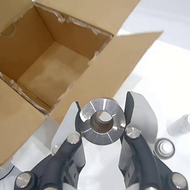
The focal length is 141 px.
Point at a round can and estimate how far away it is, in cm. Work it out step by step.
Location: (164, 147)
Opposite edges: (163, 158), (165, 138)
Apparent size = √((165 − 163)² + (158 − 138)²) = 20 px
Actual size ≈ 3.9 cm
Distance = focal length × actual size / apparent size = 141 × 3.9 / 20 = 27.5 cm
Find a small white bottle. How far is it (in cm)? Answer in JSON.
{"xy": [183, 124], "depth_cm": 29.2}
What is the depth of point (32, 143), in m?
0.410
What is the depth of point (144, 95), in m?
0.422
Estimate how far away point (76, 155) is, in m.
0.089
